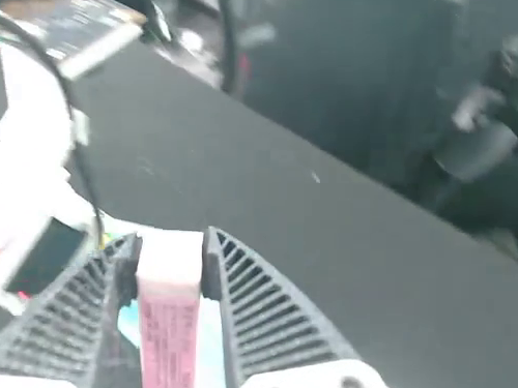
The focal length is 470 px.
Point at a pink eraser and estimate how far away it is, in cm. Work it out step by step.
Location: (170, 337)
Edges: (138, 316), (197, 319)
Size in pixels = sqrt((197 - 138)^2 + (319 - 316)^2) = 59 px
Physical size: about 1.6 cm
Depth = focal length * physical size / size in pixels = 470 * 1.6 / 59 = 12.7 cm
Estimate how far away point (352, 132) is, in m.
0.71
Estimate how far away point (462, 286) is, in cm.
40.9
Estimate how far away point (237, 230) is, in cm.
42.7
